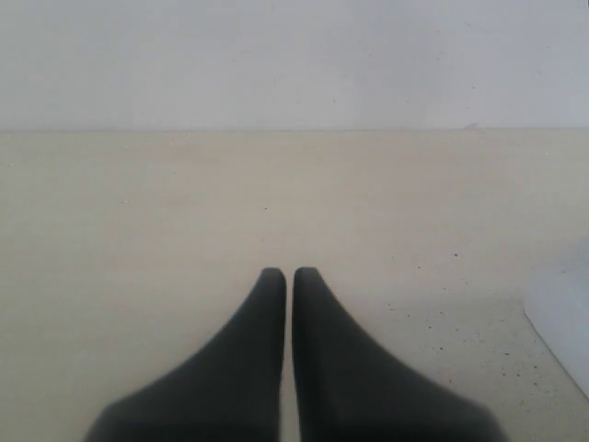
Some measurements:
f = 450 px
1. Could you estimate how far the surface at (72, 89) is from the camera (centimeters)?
64.4 cm.
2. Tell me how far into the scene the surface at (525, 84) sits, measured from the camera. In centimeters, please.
68.3 cm.
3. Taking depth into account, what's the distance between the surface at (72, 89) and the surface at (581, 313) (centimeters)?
64.9 cm.
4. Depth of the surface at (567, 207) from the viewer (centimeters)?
52.8 cm.
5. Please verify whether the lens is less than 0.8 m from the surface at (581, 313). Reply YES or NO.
YES.
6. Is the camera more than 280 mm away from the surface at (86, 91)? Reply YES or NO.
YES.
